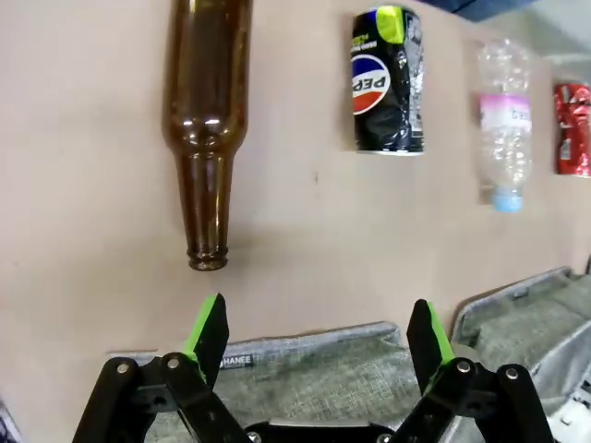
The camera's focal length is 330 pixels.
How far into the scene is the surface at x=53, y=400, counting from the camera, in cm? 22.9 cm.
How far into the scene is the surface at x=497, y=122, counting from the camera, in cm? 25.8 cm.
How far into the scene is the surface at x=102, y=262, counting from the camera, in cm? 22.5 cm.
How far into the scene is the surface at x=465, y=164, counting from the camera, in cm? 29.8 cm.
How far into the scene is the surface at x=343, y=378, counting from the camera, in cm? 23.8 cm.
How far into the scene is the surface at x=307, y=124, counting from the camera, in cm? 24.8 cm.
